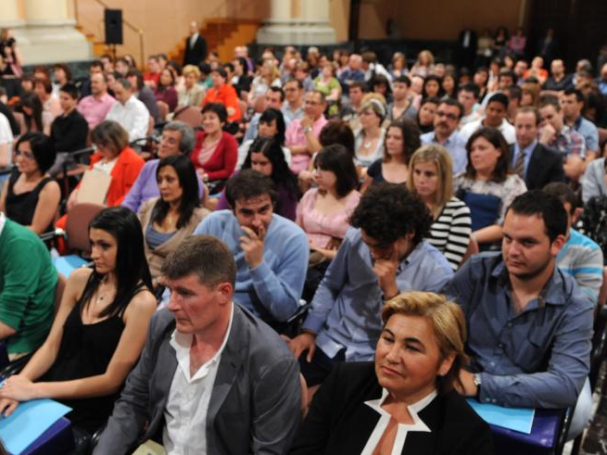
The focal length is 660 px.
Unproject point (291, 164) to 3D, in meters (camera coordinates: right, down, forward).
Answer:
(-0.11, -0.54, 5.67)

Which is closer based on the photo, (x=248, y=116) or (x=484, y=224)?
(x=484, y=224)

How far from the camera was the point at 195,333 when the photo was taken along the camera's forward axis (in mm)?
1984

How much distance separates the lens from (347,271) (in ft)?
8.97

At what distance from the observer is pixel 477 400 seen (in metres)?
2.10

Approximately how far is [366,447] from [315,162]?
2183 millimetres

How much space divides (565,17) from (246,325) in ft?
55.8

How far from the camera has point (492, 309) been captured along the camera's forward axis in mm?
2319

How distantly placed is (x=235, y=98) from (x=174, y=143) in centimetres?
396

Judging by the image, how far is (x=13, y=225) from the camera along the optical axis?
2667 mm

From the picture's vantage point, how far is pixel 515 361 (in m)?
2.27

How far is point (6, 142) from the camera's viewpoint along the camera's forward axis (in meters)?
5.45

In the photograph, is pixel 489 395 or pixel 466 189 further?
pixel 466 189

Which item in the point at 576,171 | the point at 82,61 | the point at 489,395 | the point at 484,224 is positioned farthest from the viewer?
the point at 82,61

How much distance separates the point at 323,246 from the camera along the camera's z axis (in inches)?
143

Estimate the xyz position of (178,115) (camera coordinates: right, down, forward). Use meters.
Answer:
(-1.32, -1.18, 6.93)

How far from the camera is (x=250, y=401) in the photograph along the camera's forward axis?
195cm

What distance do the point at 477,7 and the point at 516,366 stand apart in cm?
1678

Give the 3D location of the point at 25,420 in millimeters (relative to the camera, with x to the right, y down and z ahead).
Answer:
(-880, 611, 2041)

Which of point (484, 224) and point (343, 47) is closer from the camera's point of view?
point (484, 224)

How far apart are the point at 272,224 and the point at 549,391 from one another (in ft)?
4.26

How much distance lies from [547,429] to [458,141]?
3237mm

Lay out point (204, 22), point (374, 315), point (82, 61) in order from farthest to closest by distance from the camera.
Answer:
point (204, 22)
point (82, 61)
point (374, 315)
